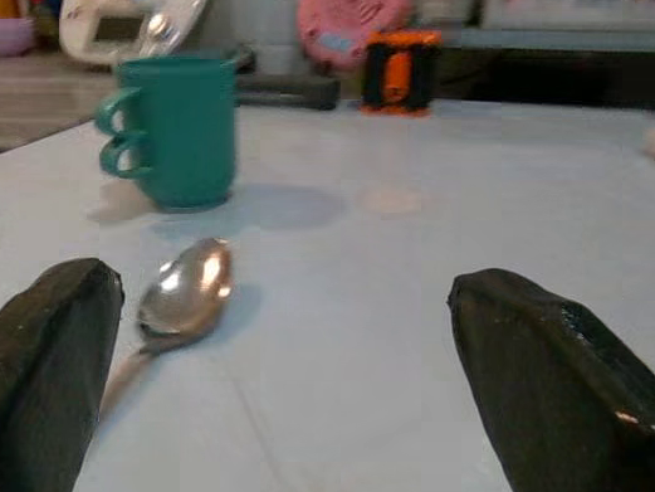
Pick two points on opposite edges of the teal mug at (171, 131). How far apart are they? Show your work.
Real size ≈ 8.2 cm
Opposite edges: (107, 133), (234, 131)
Size in the image = √((234 - 107)² + (133 - 131)²) = 127 px
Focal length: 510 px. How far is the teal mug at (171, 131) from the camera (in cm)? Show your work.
Distance from the camera = focal length · real size / size in the image = 510 · 8.2 / 127 = 32.9 cm
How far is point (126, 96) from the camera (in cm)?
30.2
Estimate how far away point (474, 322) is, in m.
0.093
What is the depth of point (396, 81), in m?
0.571
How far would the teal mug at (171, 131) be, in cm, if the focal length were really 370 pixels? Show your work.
Distance from the camera = focal length · real size / size in the image = 370 · 8.2 / 127 = 23.9 cm
